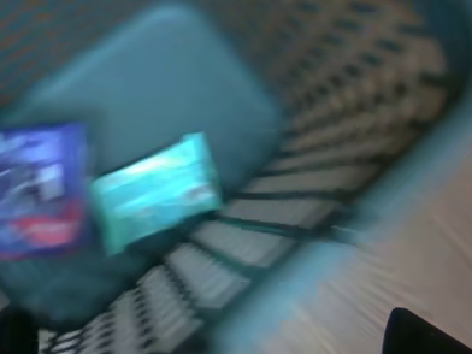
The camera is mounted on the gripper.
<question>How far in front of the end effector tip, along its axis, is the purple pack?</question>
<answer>25.5 centimetres</answer>
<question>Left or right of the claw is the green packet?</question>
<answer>Left</answer>
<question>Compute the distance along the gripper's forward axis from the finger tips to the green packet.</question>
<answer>30.1 centimetres</answer>
